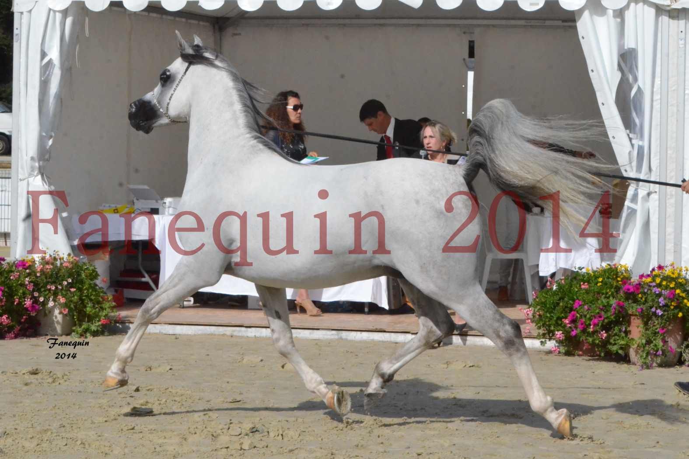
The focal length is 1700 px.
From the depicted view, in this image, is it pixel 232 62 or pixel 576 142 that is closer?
pixel 576 142

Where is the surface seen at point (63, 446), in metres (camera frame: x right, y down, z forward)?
(-1.30, 1.01, 7.89)

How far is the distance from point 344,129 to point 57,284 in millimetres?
7806

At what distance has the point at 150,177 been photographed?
65.8ft

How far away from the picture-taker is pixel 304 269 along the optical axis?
27.5ft

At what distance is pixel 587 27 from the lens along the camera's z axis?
13.4 metres

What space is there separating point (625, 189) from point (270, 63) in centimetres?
778

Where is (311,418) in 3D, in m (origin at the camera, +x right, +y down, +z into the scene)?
(-0.18, 1.02, 9.18)

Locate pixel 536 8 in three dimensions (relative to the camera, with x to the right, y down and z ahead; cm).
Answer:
(148, -171, 1315)

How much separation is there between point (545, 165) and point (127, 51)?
11.1 m

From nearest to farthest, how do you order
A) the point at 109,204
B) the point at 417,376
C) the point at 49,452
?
the point at 49,452 < the point at 417,376 < the point at 109,204

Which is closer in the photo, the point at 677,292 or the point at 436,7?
the point at 677,292

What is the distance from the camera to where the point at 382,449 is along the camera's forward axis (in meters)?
7.92

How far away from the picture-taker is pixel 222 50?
2150 cm

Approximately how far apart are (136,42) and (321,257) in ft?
36.7

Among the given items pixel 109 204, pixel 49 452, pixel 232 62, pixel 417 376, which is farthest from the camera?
pixel 232 62

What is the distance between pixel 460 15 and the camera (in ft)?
66.0

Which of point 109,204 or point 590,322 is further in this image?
point 109,204

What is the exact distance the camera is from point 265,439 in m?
8.23

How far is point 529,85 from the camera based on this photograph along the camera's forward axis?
812 inches

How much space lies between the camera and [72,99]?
1677cm

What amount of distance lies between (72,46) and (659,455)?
8929mm

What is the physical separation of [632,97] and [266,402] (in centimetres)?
494
